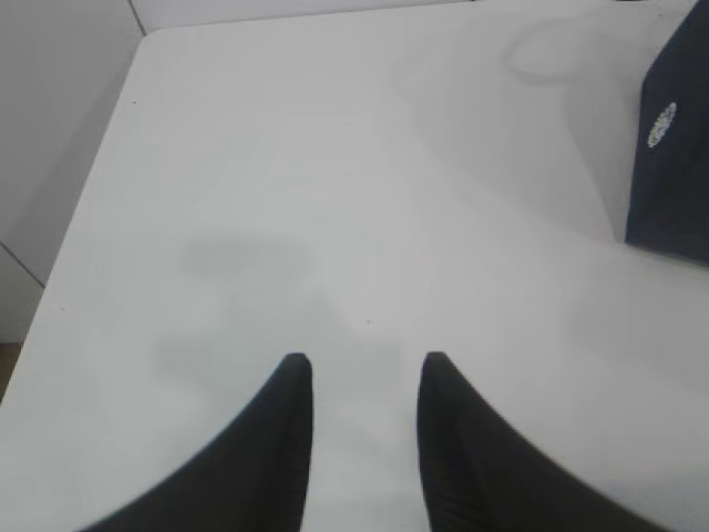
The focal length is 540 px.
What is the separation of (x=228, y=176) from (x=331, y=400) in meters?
0.23

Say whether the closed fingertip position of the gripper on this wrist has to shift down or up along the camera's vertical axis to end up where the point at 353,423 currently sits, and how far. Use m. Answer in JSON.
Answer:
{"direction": "down", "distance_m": 0.077}

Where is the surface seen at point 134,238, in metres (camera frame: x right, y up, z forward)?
(-0.176, 0.008, 0.439)

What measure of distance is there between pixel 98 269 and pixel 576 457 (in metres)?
0.36

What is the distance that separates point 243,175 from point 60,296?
6.70 inches

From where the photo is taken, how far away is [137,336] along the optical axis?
0.38 m

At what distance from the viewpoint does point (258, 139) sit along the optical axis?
0.50 meters

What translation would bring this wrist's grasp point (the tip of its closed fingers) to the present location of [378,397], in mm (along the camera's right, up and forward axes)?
(13, -63, 225)

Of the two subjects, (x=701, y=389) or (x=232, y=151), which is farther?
(x=232, y=151)

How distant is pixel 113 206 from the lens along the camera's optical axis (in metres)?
0.46

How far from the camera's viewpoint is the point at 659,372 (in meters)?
0.34

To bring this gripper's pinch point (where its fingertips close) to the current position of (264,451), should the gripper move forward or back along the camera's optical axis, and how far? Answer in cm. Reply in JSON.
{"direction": "back", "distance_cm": 4.1}

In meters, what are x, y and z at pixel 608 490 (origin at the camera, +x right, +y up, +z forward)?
(0.141, -0.134, 0.305)

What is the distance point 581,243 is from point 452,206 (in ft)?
0.33

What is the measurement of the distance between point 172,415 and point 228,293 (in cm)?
9.3

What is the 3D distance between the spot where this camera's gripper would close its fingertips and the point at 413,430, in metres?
0.23

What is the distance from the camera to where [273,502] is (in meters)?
0.07

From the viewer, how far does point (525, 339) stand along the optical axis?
363 millimetres

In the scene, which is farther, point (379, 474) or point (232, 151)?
point (232, 151)

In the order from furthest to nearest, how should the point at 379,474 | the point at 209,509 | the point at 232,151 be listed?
the point at 232,151 → the point at 379,474 → the point at 209,509

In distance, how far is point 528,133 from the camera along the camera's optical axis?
48.5 centimetres

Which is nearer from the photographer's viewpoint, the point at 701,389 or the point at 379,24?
the point at 701,389

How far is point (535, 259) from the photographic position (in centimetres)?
40.2

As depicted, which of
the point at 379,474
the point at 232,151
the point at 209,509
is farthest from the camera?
the point at 232,151

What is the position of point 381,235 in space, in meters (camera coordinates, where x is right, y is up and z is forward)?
(0.021, 0.010, 0.425)

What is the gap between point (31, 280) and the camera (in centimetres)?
87.1

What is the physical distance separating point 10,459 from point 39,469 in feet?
0.07
